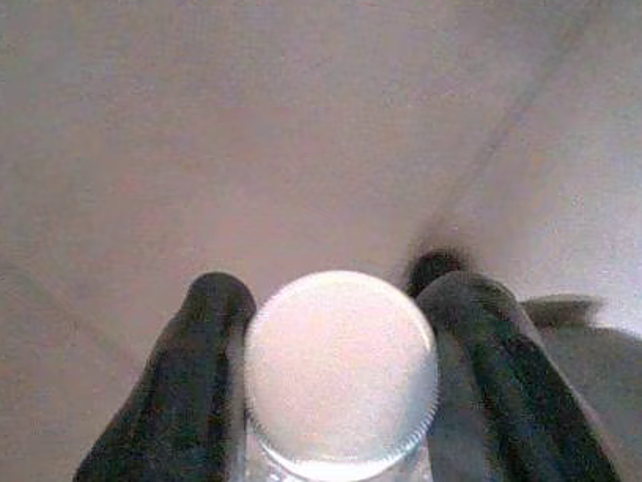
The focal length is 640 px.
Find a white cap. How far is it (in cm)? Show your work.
Pixel: (339, 370)
Edge pixels: (244, 377), (436, 377)
Apparent span = 436 - 244 = 192 px
True span ≈ 2.6 cm
Distance from the camera = focal length * true span / apparent span = 640 * 2.6 / 192 = 8.7 cm
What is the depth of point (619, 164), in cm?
58.3
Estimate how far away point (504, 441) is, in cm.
6.8
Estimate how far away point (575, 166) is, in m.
0.588
